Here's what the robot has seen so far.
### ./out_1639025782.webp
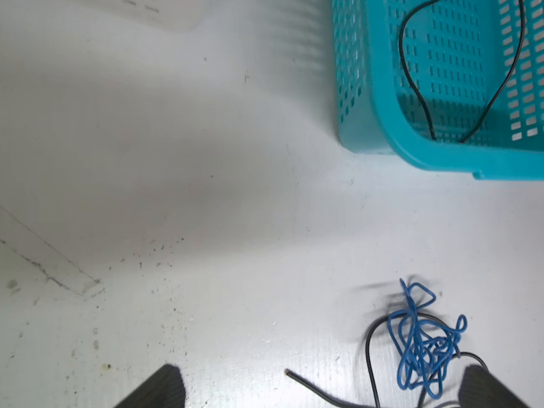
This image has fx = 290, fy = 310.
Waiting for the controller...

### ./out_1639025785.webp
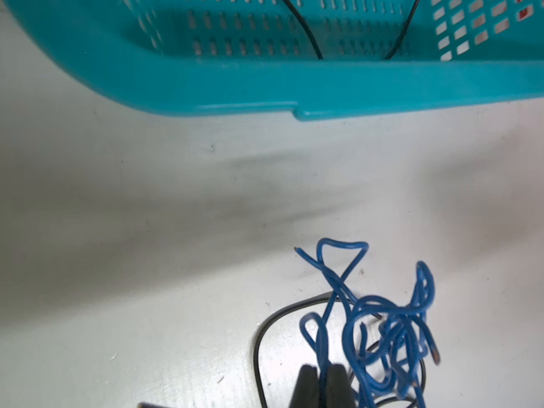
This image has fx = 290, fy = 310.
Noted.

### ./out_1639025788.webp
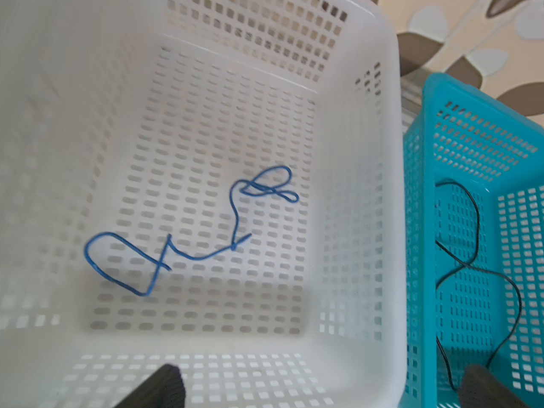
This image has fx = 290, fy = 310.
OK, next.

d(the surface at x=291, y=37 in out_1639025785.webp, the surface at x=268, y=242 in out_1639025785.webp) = 129 millimeters
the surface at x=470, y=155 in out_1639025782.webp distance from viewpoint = 128 millimeters
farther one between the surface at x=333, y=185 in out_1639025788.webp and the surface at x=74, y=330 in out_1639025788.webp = The surface at x=333, y=185 in out_1639025788.webp
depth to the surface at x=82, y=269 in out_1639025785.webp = 164 millimeters
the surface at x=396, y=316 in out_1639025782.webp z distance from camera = 219 millimeters
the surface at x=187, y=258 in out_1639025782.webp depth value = 194 millimeters
